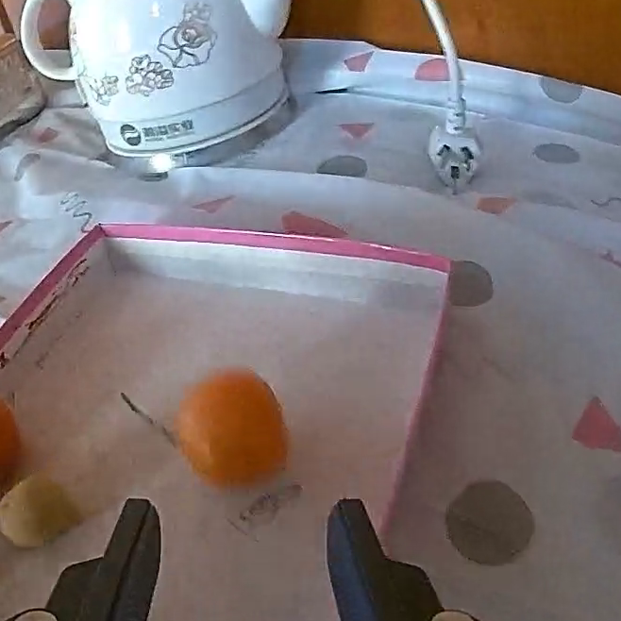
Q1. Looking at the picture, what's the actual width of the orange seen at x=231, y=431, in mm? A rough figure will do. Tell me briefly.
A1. Somewhere near 36mm.

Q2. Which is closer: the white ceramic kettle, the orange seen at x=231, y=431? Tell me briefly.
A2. Going with the orange.

